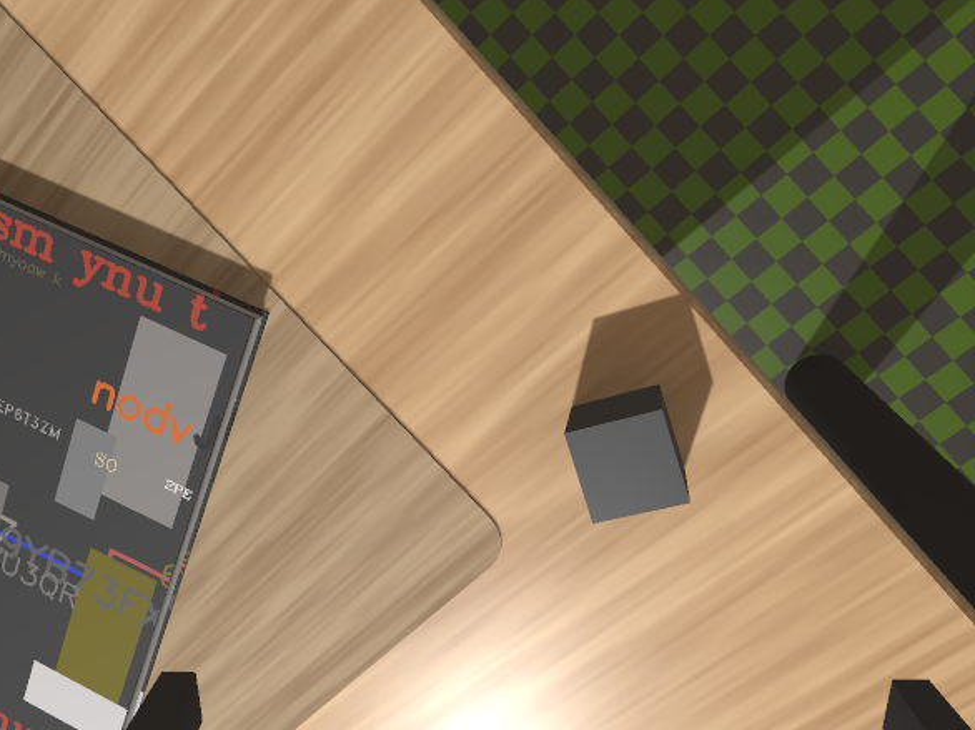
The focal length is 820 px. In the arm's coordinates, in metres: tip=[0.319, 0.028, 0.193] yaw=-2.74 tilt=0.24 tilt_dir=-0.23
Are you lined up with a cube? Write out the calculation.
Cube: at (626, 454)
Where the gripper would land: (587, 440)
Error right in the picture: about 0.011 m
Error up in the picture: about -0.004 m
Picture right, in the arm's axes = (cos(yaw), sin(yaw)) = (cos(-2.74), sin(-2.74)) = (-0.920, -0.391)
Picture up, in the arm's axes = (-sin(yaw), cos(yaw)) = (0.391, -0.920)
Move = error right * picture right + error up * picture up = 0.011 * (-0.920, -0.391) + (-0.004) * (0.391, -0.920) = (-0.012, -0.001) m
Goal = tip + move = (0.319, 0.028) + (-0.012, -0.001) = (0.307, 0.027) m
Length of the move = sqrt((-0.012)^2 + (-0.001)^2) = 0.012 m
Lined up (within 0.02 m)? 0.012 < 0.02, so yes
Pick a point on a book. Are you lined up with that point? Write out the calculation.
Book: at (54, 456)
Where the gripper would land: (587, 440)
Error right in the picture: about -0.197 m
Error up in the picture: about -0.025 m
Picture right, in the arm's axes = (cos(yaw), sin(yaw)) = (cos(-2.74), sin(-2.74)) = (-0.920, -0.391)
Picture up, in the arm's axes = (-sin(yaw), cos(yaw)) = (0.391, -0.920)
Move = error right * picture right + error up * picture up = -0.197 * (-0.920, -0.391) + (-0.025) * (0.391, -0.920) = (0.171, 0.100) m
Goal = tip + move = (0.319, 0.028) + (0.171, 0.100) = (0.490, 0.128) m
Length of the move = sqrt(0.171^2 + 0.100^2) = 0.198 m
Lined up (within 0.02 m)? 0.198 >= 0.02, so no
